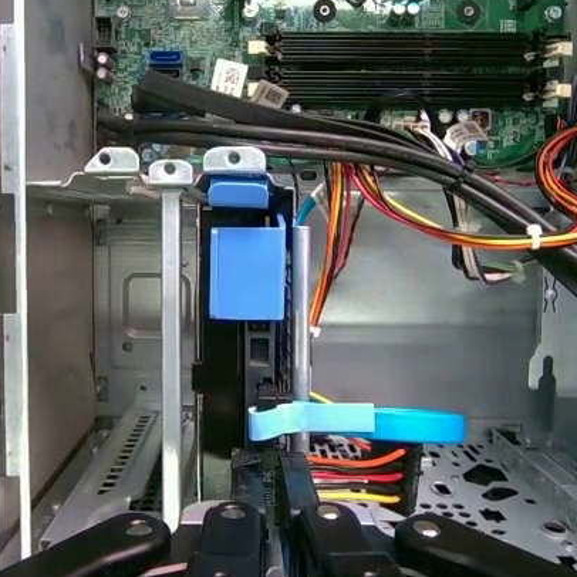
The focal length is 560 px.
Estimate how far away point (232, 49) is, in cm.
29.4
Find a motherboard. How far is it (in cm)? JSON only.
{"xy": [347, 3], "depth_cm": 29.3}
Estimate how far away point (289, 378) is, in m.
0.169
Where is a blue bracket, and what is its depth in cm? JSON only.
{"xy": [404, 425], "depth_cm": 15.9}
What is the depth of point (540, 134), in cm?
29.4
